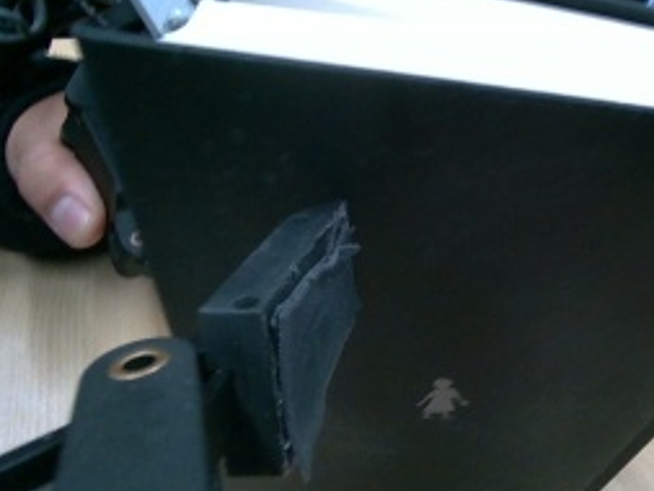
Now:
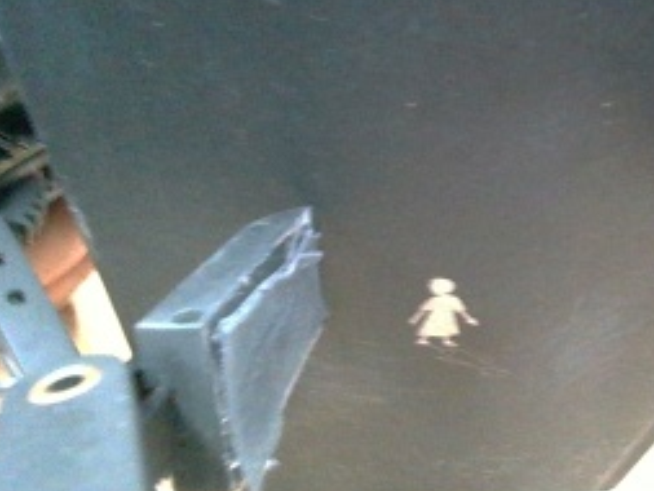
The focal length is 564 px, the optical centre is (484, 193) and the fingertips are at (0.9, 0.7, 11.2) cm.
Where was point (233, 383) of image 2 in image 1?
[287, 367]
